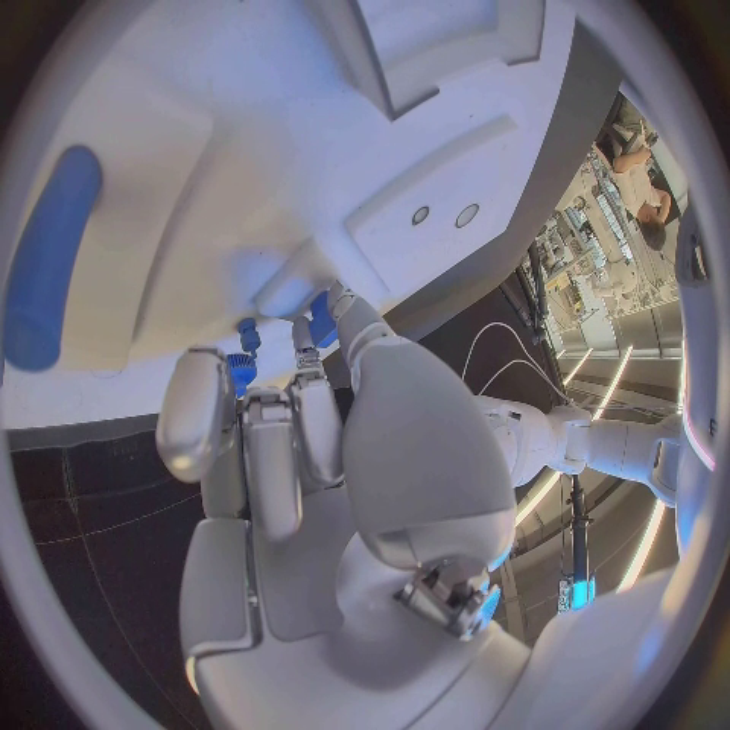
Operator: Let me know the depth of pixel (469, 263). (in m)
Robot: About 0.249 m.
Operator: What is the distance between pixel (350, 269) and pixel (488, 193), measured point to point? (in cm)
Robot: About 11.6 cm, straight-line.
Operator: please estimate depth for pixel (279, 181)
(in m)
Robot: Close to 0.064 m.
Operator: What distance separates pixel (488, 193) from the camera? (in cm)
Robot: Maybe 11.5 cm.
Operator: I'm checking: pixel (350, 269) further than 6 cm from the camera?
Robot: Yes
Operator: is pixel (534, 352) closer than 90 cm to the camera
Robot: Yes
